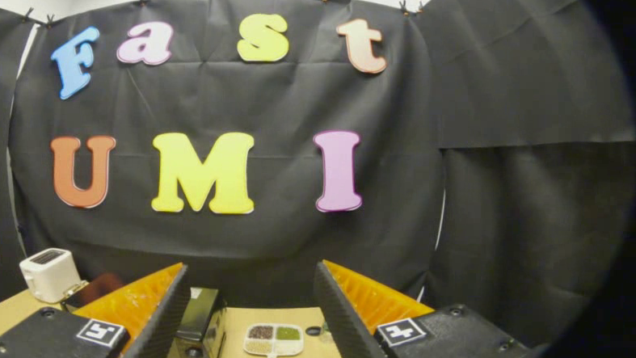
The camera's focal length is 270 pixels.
(1) Estimate the distance that separates the divided tray near (274, 341) and the oven near (197, 341).
[A] 65.1 centimetres
[B] 29.7 centimetres
[C] 44.0 centimetres
[D] 96.3 centimetres
Solution: [B]
(2) Is the distance from the camera to the oven near (197, 341) greater than the distance to the divided tray near (274, 341)?
[A] No
[B] Yes
Solution: [A]
(3) The surface at (270, 186) closer than 50 centimetres to the lens?
[A] Yes
[B] No
Solution: [B]
(4) Depth to the surface at (175, 45), please.
[A] 78.0 centimetres
[B] 114.2 centimetres
[C] 167.0 centimetres
Solution: [A]
(5) Estimate the depth separation of the surface at (200, 36) relative to the surface at (88, 150).
[A] 27.8 centimetres
[B] 17.8 centimetres
[C] 11.4 centimetres
[D] 7.3 centimetres
Solution: [C]
